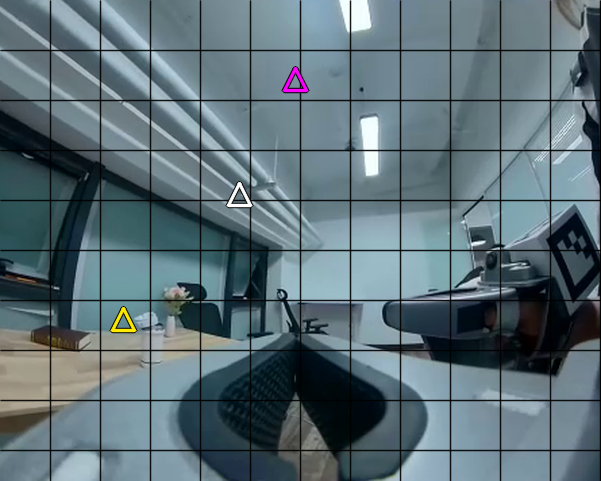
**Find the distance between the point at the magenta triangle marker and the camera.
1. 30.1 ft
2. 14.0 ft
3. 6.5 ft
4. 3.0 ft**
3

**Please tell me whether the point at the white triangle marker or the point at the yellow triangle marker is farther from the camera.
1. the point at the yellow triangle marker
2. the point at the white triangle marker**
2

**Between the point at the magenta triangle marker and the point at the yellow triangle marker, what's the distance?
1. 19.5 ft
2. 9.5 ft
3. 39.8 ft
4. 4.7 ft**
2

